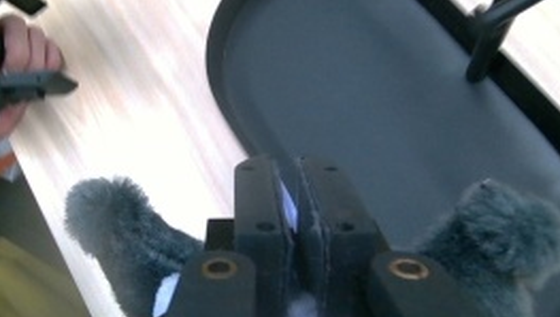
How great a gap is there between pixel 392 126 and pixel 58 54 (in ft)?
0.906

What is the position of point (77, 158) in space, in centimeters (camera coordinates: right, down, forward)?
(-16.5, 0.0, 36.5)

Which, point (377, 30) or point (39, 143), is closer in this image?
point (377, 30)

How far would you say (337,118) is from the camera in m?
0.318

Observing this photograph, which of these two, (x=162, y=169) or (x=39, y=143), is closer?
(x=162, y=169)

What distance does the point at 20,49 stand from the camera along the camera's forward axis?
330 mm

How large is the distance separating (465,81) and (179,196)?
0.208 metres

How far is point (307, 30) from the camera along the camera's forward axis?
33.4 centimetres

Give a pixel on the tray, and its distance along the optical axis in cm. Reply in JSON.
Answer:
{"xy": [346, 71], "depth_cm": 32.2}

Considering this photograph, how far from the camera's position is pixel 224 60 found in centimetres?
34.0

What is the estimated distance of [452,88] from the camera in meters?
0.302

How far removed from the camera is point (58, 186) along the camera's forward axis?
1.198ft

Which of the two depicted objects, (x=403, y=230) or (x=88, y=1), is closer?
(x=403, y=230)

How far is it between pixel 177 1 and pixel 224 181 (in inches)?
6.01

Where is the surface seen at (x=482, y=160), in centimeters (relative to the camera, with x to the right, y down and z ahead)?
(12.2, 0.1, 29.1)

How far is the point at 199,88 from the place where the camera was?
348 mm

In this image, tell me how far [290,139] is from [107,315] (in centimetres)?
19.0

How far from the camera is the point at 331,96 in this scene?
1.055 ft
